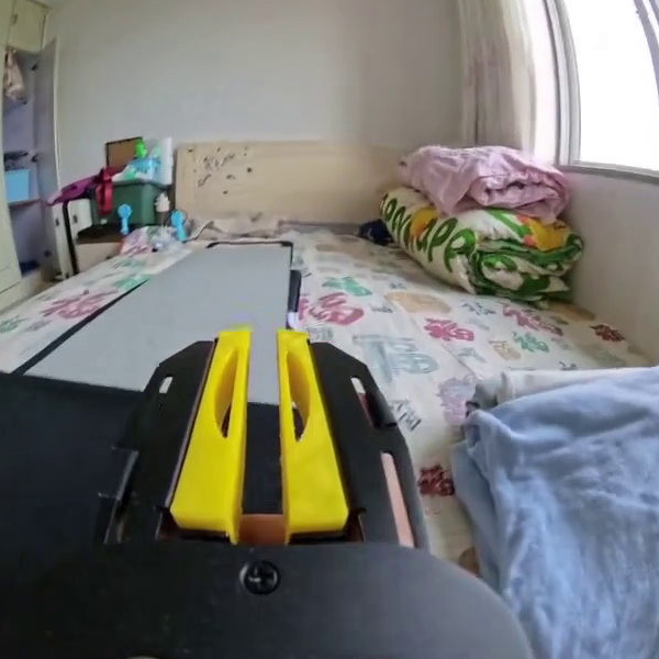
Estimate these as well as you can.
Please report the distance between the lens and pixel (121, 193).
Approximately 2.25 m.
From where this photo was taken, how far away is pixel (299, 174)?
Approximately 2.75 m.
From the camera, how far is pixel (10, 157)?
Approximately 1.97 m.
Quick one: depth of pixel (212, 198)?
Approximately 2.70 m.
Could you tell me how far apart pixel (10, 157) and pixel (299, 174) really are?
Approximately 3.41 m.
